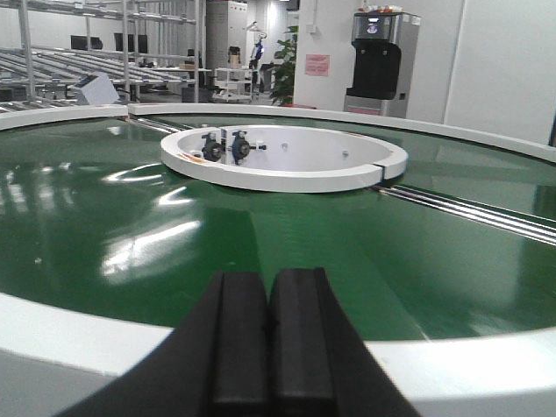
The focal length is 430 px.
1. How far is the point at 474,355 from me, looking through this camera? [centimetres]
33.0
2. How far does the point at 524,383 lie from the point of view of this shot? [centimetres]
30.9
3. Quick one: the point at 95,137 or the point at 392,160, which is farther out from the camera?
point at 95,137
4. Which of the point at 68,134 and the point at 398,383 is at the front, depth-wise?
point at 398,383
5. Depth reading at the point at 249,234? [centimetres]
61.3
